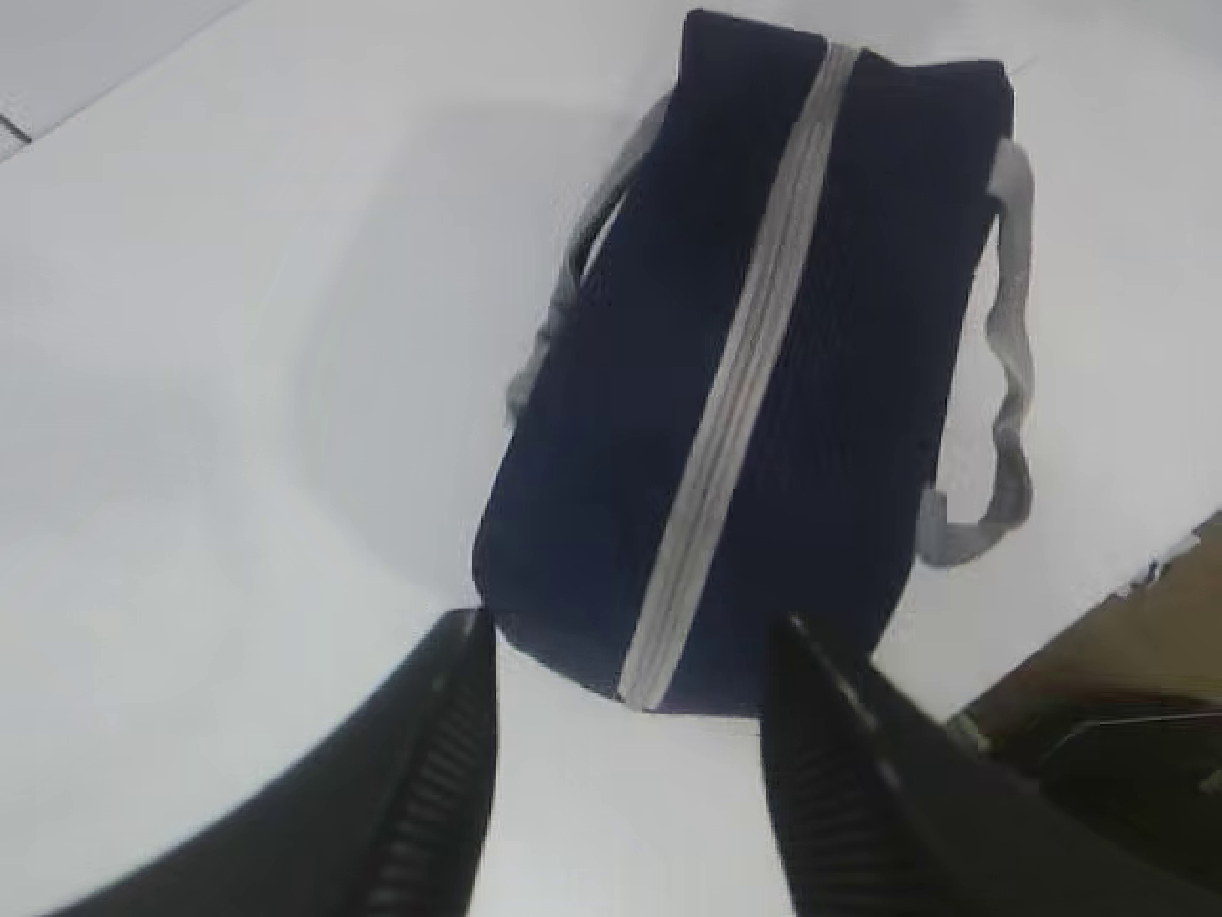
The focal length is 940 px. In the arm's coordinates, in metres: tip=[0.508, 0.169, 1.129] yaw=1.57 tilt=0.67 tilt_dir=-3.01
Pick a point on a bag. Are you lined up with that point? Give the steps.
Bag: at (808, 153)
Spot straight below the gripper: (695, 705)
Error right in the picture ≈ 0.041 m
Error up in the picture ≈ 0.154 m
Picture right, in the arm's axes = (cos(yaw), sin(yaw)) = (cos(1.57), sin(1.57)) = (0.001, 1.000)
Picture up, in the arm's axes = (-sin(yaw), cos(yaw)) = (-1.000, 0.001)
Move = error right × picture right + error up × picture up = 0.041 × (0.001, 1.000) + 0.154 × (-1.000, 0.001) = (-0.154, 0.041) m
Target = tip + move = (0.508, 0.169) + (-0.154, 0.041) = (0.354, 0.210) m
Length of the move = √((-0.154)² + 0.041²) = 0.159 m
Lined up (within 0.02 m)? 0.159 ≥ 0.02, so no
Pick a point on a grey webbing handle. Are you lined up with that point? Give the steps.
Grey webbing handle: at (948, 543)
Spot straight below the gripper: (695, 705)
Error right in the picture ≈ 0.092 m
Error up in the picture ≈ 0.054 m
Picture right, in the arm's axes = (cos(yaw), sin(yaw)) = (cos(1.57), sin(1.57)) = (0.001, 1.000)
Picture up, in the arm's axes = (-sin(yaw), cos(yaw)) = (-1.000, 0.001)
Move = error right × picture right + error up × picture up = 0.092 × (0.001, 1.000) + 0.054 × (-1.000, 0.001) = (-0.054, 0.092) m
Target = tip + move = (0.508, 0.169) + (-0.054, 0.092) = (0.454, 0.261) m
Length of the move = √((-0.054)² + 0.092²) = 0.107 m
Lined up (within 0.02 m)? 0.107 ≥ 0.02, so no
